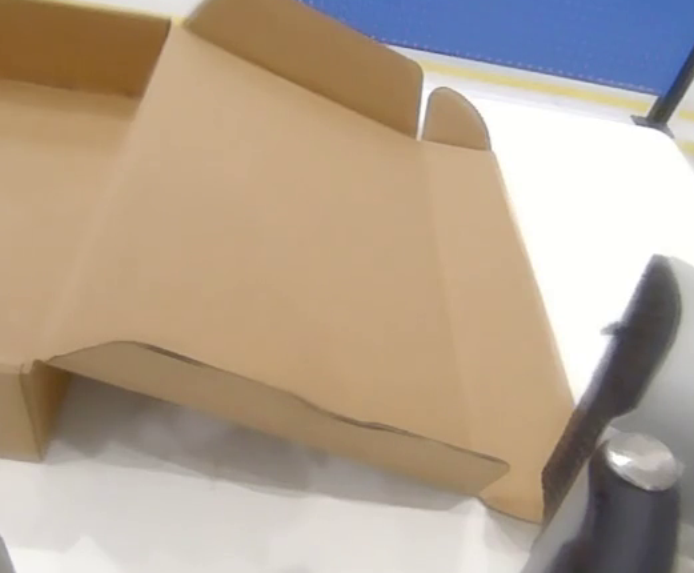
Looking at pixel (412, 519) and pixel (35, 536), the one further back is pixel (412, 519).
Relative to pixel (315, 505), pixel (4, 243) is further back by 6.8 centimeters.
From the viewpoint of this photo, pixel (93, 103) is 47.3 centimeters away.
The distance between the lens and pixel (542, 333) is 39.7 centimeters.
A string stretched from pixel (315, 505) to pixel (412, 519) would measure 4.5 centimeters.
The distance from the camera to pixel (272, 388) is 22.5 centimeters.
Pixel (4, 243) lies at a distance from pixel (35, 536) of about 18.2 centimeters.
